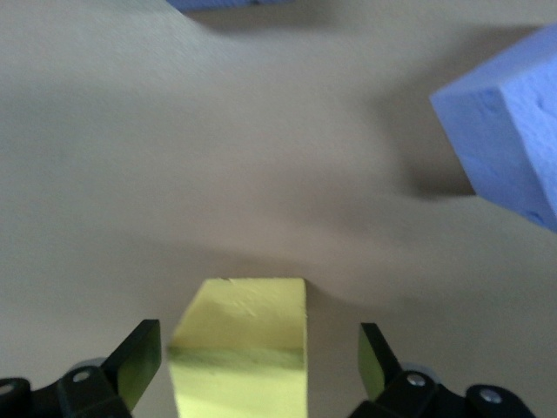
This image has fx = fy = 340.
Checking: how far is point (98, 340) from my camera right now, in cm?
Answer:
The camera sees point (98, 340) at a depth of 21.9 cm.
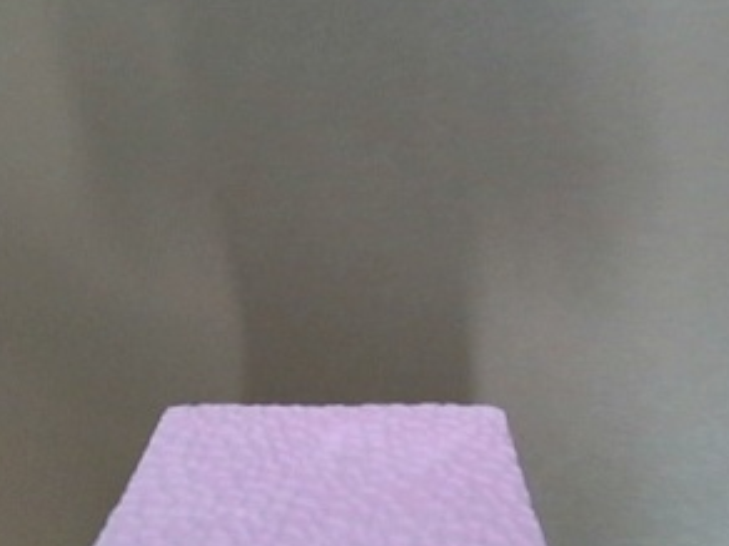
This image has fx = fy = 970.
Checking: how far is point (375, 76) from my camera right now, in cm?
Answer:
The camera sees point (375, 76) at a depth of 24.5 cm.
